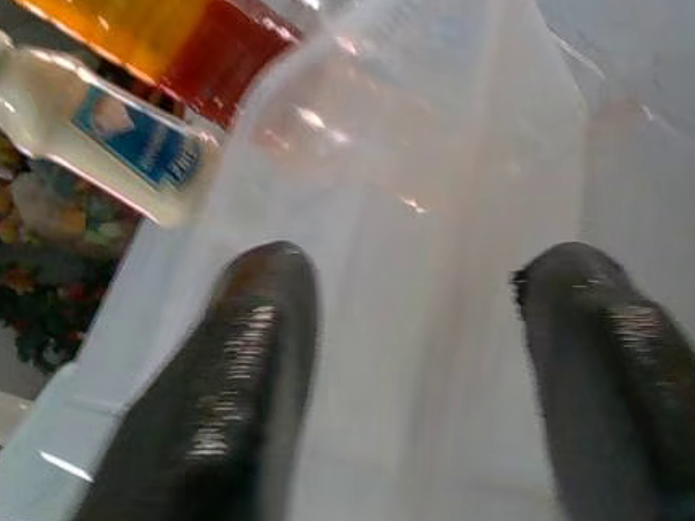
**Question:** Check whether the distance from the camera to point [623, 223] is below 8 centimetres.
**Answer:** No.

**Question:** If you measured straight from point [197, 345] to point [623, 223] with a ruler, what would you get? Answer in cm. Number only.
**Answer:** 10.5

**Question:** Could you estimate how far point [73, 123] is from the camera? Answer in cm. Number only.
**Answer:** 32.9

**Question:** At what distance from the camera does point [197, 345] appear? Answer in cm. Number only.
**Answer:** 7.1

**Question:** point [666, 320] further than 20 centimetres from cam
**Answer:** No.

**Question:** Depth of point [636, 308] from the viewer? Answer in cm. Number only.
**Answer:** 7.7

